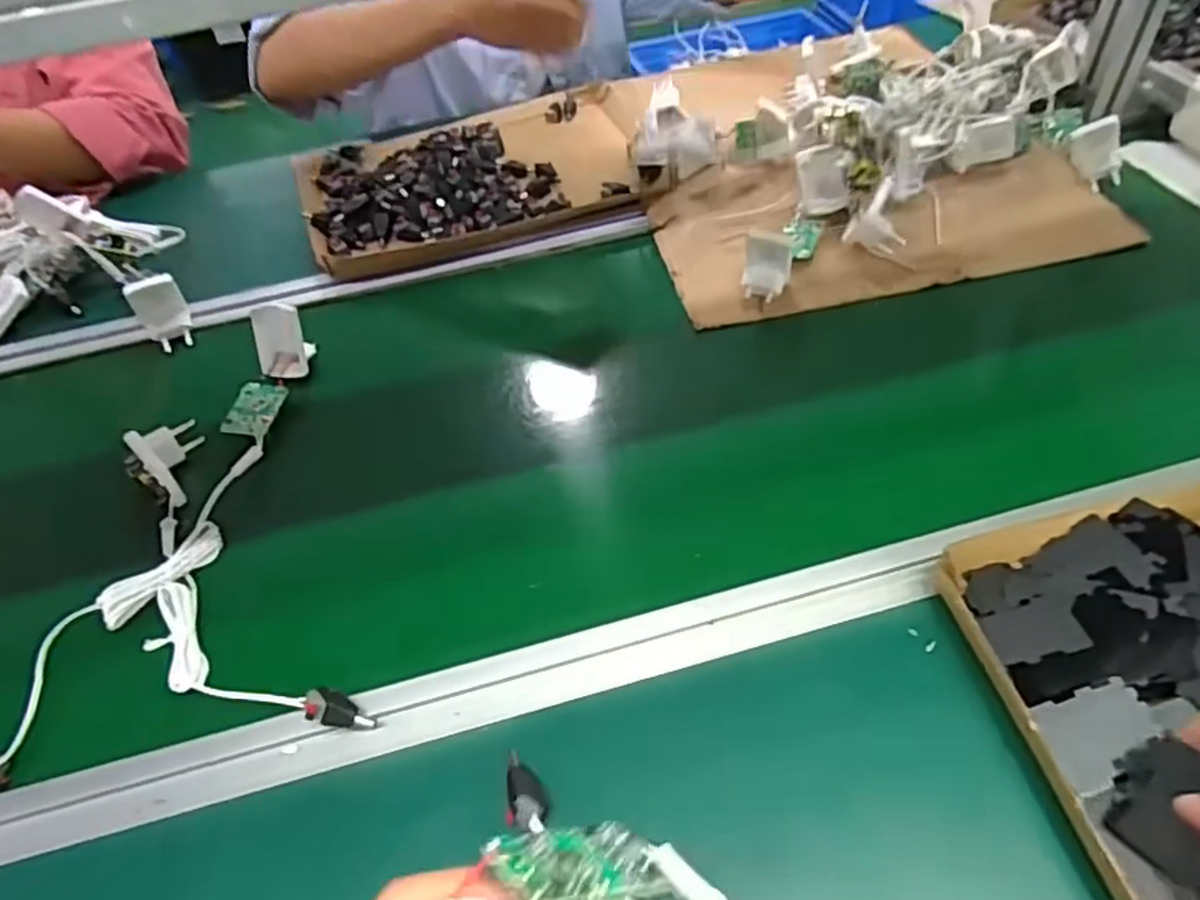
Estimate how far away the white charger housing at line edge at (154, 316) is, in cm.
66.6
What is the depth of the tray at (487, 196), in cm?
82.6
